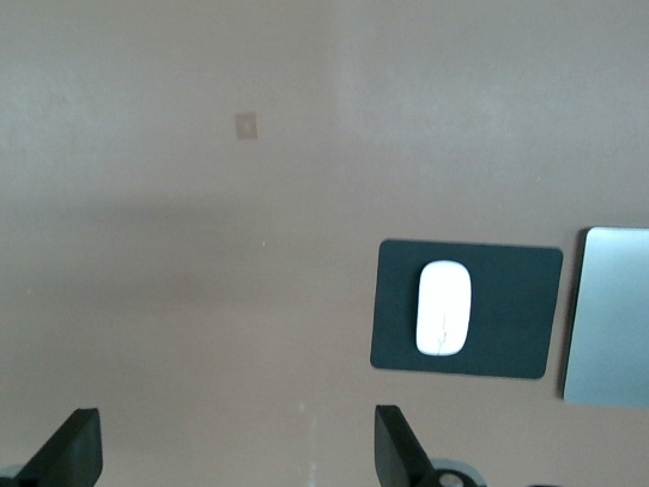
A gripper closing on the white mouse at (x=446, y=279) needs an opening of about 5.9 cm.
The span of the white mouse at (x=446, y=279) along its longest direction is 11.3 cm.
